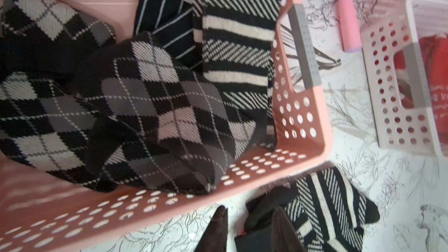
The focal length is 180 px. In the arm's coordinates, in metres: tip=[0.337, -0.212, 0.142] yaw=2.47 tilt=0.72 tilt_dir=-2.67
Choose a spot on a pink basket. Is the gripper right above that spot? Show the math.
Pink basket: pixel (56, 217)
Going straight down, the gripper lands at: (229, 194)
Error right in the image ≈ -0.130 m
Error up in the image ≈ -0.020 m
Image right, in the arm's axes = (cos(yaw), sin(yaw)) = (cos(2.47), sin(2.47)) = (-0.783, 0.622)
Image up, in the arm's axes = (-sin(yaw), cos(yaw)) = (-0.622, -0.783)
Move = error right × image right + error up × image up = -0.130 × (-0.783, 0.622) + (-0.020) × (-0.622, -0.783) = (0.114, -0.065) m
New position = tip + move = (0.337, -0.212) + (0.114, -0.065) = (0.451, -0.277) m
Length of the move = √(0.114² + (-0.065)²) = 0.131 m
Lined up (within 0.02 m)? 0.131 ≥ 0.02, so no
